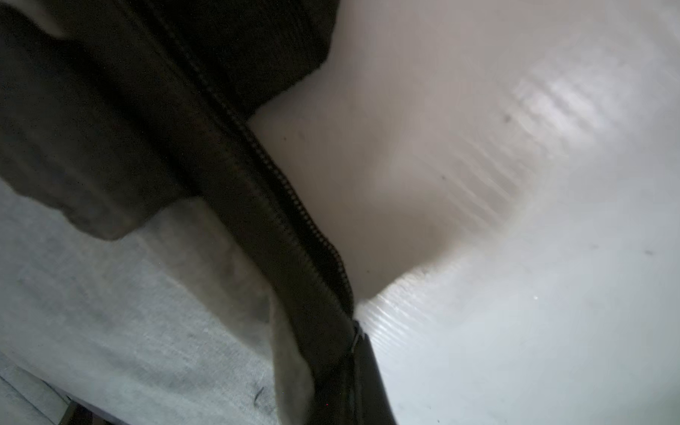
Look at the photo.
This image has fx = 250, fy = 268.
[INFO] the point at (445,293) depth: 9 centimetres
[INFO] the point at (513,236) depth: 8 centimetres
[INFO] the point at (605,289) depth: 7 centimetres
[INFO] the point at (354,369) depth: 8 centimetres
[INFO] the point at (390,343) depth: 12 centimetres
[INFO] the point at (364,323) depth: 12 centimetres
